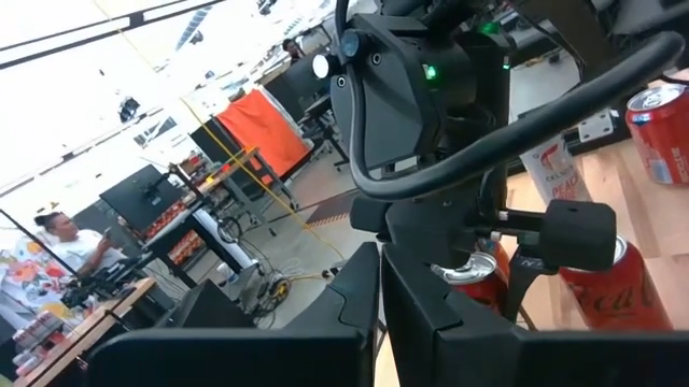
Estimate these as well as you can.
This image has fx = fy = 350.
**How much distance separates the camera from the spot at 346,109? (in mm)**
192

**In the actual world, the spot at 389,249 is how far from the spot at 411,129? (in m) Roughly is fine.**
0.08

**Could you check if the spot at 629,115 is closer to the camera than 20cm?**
nope

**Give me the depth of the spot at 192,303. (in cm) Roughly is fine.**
232

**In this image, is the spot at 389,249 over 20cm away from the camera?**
nope

